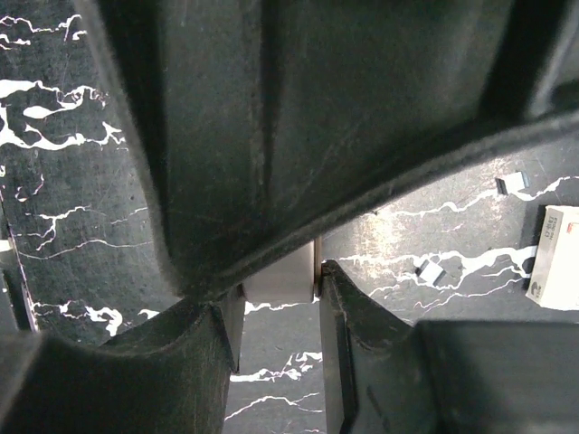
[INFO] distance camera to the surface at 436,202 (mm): 221
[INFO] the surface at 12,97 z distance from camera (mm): 224
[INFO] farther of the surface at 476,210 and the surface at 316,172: surface at 476,210
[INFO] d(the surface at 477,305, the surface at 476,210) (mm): 59
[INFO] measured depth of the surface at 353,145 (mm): 63
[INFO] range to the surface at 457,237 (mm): 224
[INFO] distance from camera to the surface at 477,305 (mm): 232
